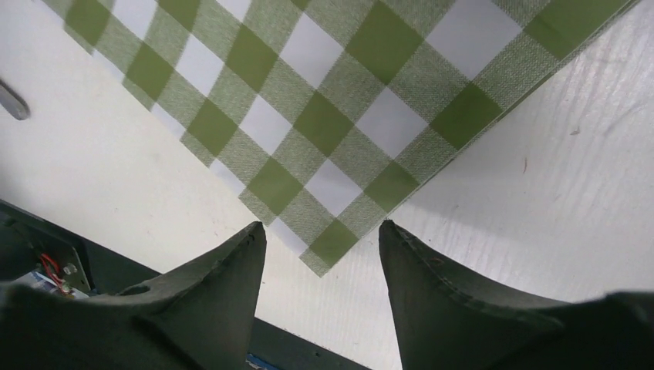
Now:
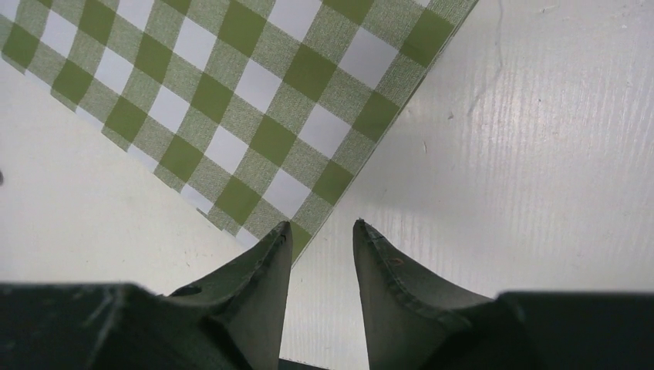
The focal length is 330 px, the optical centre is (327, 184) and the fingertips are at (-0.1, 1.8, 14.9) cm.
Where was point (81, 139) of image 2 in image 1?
[102, 85]
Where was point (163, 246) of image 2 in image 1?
[191, 213]
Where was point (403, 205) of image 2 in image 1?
[477, 227]
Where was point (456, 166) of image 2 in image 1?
[564, 194]
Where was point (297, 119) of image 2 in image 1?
[357, 104]
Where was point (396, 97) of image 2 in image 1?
[502, 96]
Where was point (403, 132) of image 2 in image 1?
[500, 143]
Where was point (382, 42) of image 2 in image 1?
[501, 13]
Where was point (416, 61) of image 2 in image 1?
[546, 48]
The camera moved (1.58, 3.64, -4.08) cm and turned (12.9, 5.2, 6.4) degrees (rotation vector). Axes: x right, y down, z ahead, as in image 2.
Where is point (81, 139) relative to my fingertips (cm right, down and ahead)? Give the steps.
Match in image 1: (102, 85)
Lens distortion: small
Corrected for the turn = (102, 85) rotated by (-12.9, -5.2, -6.4) degrees = (58, 186)
Shift in y = 186 - 139 = 47 px
Pixels from centre = 186 - 184 = 2 px
Depth = (focal length · move down - pixels from centre · move ahead) / shift = (330 · 3.64 - 2 · (-4.08)) / 47 = (1201.2 - (-8.16)) / 47 = 1209.36 / 47 = 25.7 cm
Right of the camera ≈ -19.4 cm
Down from the camera ≈ -3.5 cm
From the fingertips = (right, down, depth) - fingertips = (-19.4, -3.5, 25.7) - (-0.1, 1.8, 14.9) = (-19.3, -5.3, 10.8) cm
Is that point where the fingertips would close? no
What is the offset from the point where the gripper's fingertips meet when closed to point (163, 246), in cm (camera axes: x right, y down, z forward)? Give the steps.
Match in image 1: (191, 213)
Lens distortion: small
Corrected for the turn = (191, 213) rotated by (-12.9, -5.2, -6.4) degrees = (155, 312)
Shift in y = 312 - 246 = 66 px
Pixels from centre = 312 - 184 = 128 px
Depth = (focal length · move down - pixels from centre · move ahead) / shift = (330 · 3.64 - 128 · (-4.08)) / 66 = (1201.2 - (-522.24)) / 66 = 1723.44 / 66 = 26.1 cm
Right of the camera = (x - centre x) · depth / focal length = (163 - 327) · 26.1 / 330 = -13.0 cm
Down from the camera = (y - centre y) · depth / focal length = (246 - 184) · 26.1 / 330 = 4.9 cm
From the fingertips = (right, down, depth) - fingertips = (-13.0, 4.9, 26.1) - (-0.1, 1.8, 14.9) = (-12.9, 3.1, 11.2) cm
Is that point where the fingertips would close? no
